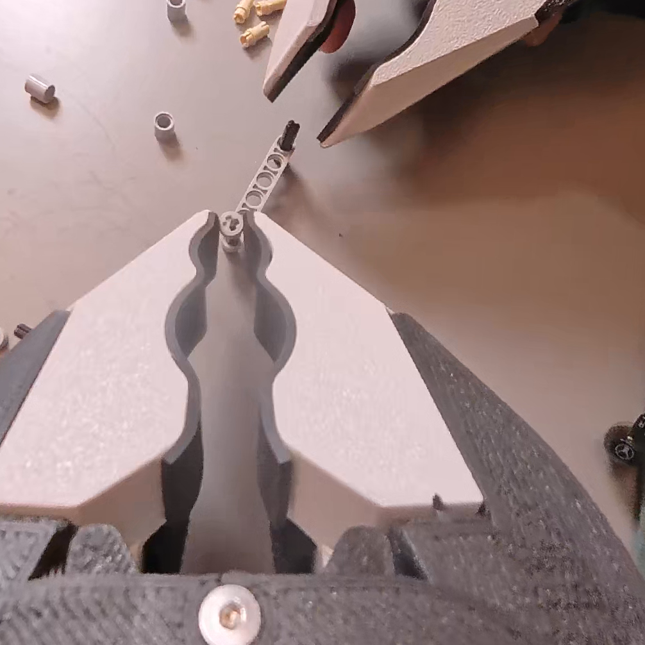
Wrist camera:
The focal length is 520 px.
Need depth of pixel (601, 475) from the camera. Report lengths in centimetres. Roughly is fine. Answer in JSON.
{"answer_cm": 20}

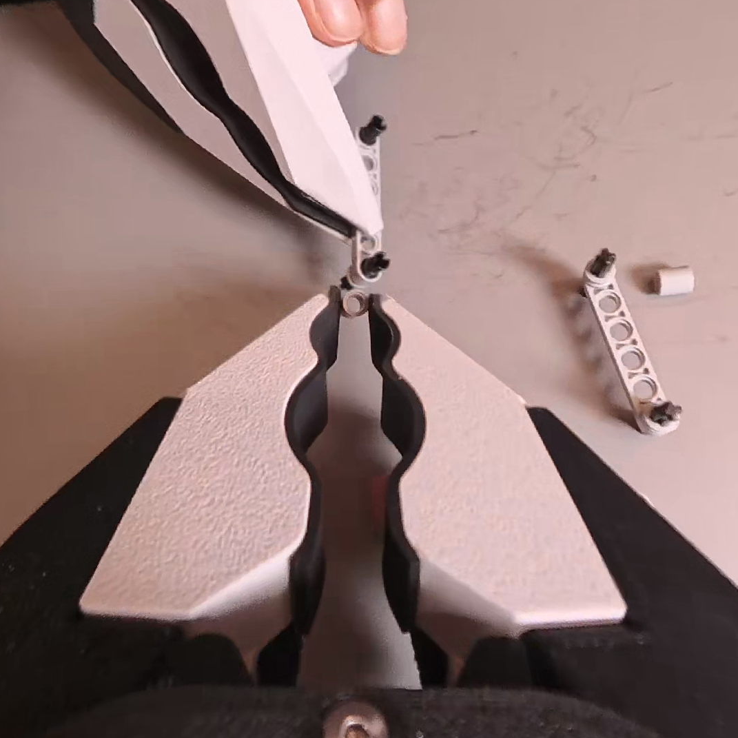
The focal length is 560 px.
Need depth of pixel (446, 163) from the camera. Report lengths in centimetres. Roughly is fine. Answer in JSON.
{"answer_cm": 18}

